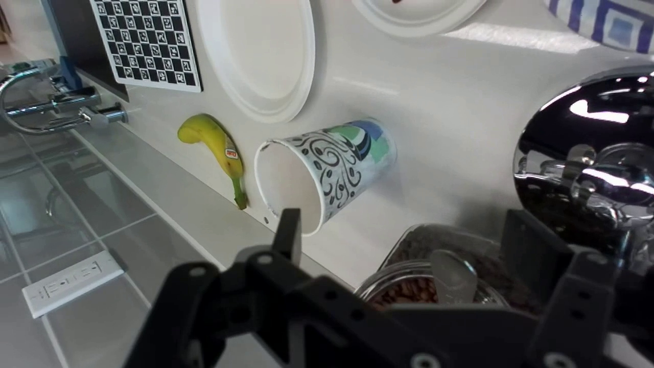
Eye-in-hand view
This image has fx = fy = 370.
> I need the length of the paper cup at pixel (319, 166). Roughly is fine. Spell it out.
One hundred twenty-four millimetres.
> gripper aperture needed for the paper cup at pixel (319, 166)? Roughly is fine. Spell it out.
Sixty-nine millimetres.
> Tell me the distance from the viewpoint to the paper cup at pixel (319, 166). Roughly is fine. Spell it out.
Two hundred eighty-two millimetres.
